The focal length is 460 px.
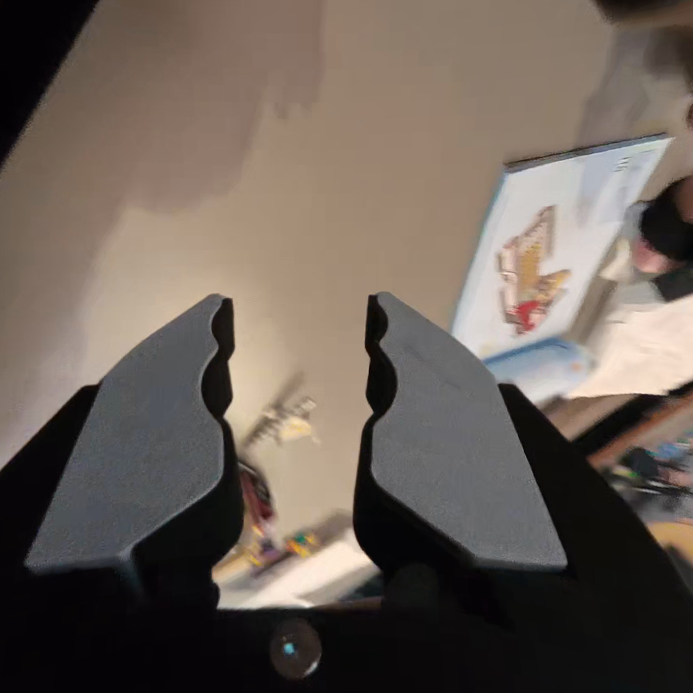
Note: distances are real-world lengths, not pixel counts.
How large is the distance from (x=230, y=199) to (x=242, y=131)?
3.2 cm

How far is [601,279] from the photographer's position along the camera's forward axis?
16.42 inches

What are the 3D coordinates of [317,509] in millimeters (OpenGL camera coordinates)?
(-39, -184, -529)

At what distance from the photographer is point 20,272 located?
0.19m

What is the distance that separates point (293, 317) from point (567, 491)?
227mm

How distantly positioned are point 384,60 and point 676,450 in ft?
7.51

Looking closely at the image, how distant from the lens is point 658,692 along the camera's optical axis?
55 millimetres

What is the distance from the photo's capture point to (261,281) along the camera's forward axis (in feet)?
0.84

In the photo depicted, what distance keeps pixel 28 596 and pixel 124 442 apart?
0.086 feet

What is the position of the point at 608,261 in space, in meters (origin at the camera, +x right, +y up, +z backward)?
(0.210, 0.072, -0.399)

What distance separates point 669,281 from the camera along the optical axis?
0.25 metres

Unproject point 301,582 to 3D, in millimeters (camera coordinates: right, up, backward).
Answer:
(-66, -311, -619)

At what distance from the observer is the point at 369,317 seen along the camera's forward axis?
12.4cm

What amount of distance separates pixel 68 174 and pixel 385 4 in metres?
0.14

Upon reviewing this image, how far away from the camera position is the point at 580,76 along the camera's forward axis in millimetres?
249

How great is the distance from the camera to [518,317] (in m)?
0.39

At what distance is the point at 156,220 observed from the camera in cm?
20.3
